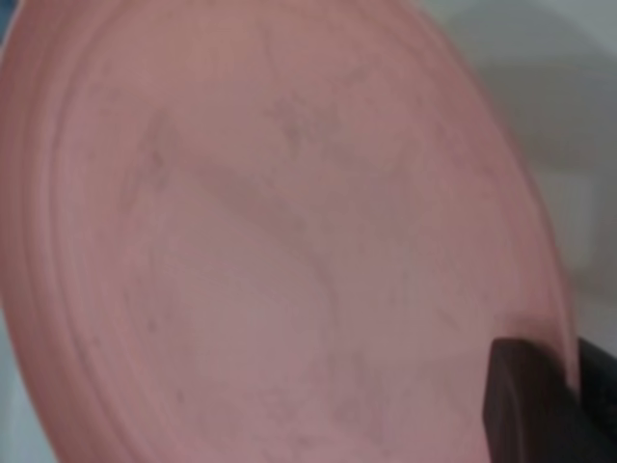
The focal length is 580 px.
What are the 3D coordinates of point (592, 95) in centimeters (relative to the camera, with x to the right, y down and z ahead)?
(7.1, -3.5, 14.5)

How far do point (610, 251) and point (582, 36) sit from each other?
5.4 centimetres

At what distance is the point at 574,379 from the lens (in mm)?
115

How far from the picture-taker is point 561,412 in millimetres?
95

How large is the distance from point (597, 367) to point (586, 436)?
0.026 meters

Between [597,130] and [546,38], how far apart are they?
2.9 centimetres

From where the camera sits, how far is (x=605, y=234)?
14.5 centimetres

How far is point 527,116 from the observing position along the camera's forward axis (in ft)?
0.515

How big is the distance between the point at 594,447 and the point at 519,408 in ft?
0.043

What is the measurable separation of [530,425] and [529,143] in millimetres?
89

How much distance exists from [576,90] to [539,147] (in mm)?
16

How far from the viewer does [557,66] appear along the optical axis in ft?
0.497

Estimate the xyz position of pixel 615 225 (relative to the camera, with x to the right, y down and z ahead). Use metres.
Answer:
(0.076, -0.003, 0.143)

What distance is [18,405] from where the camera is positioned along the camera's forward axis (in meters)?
0.446

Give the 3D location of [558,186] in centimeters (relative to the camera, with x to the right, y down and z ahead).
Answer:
(6.6, -1.3, 15.3)

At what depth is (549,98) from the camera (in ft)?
0.501

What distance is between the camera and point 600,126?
0.144 m

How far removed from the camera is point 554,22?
15.3 centimetres
